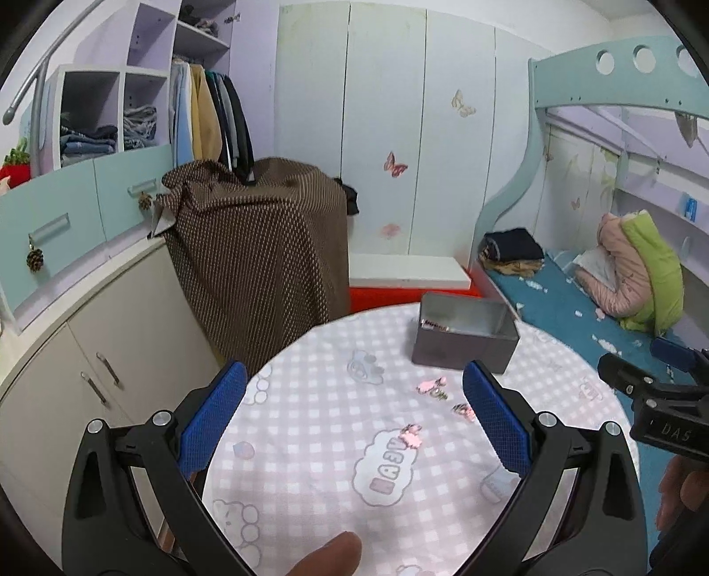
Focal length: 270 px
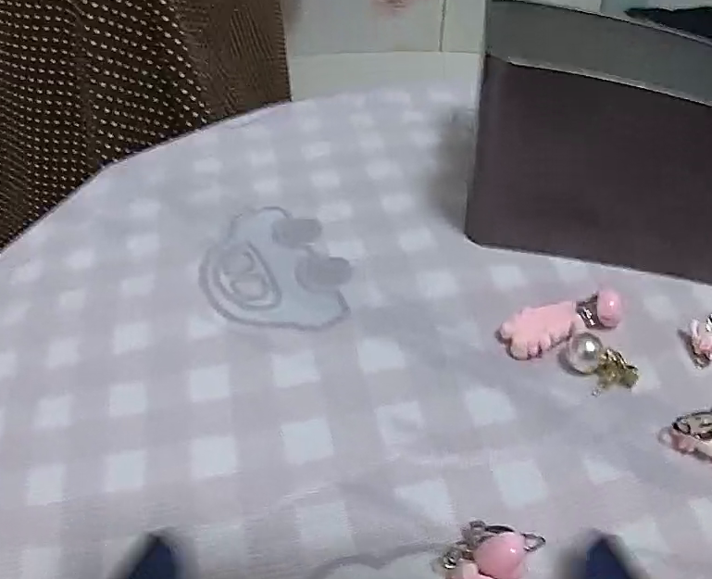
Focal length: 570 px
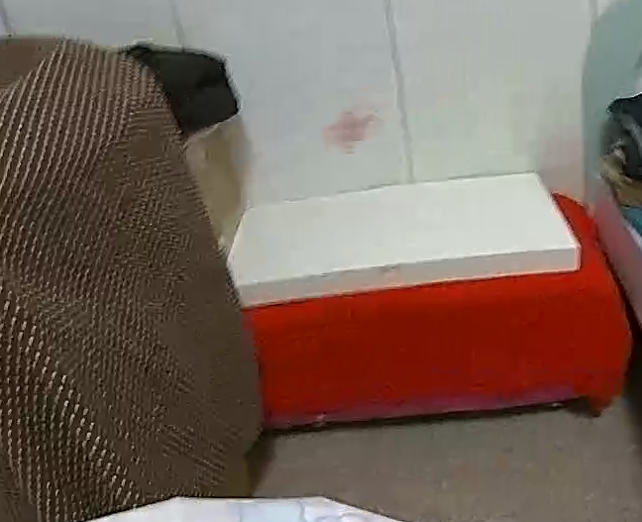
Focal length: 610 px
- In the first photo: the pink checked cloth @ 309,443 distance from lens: 25.5cm.
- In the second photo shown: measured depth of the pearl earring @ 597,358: 14.9cm.
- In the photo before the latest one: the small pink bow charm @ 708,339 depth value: 15.2cm.
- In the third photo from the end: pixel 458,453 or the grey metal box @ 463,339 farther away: The grey metal box @ 463,339.
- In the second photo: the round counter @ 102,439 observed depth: 13.8cm.
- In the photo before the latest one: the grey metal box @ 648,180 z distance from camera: 16.1cm.
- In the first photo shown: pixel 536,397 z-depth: 29.2cm.
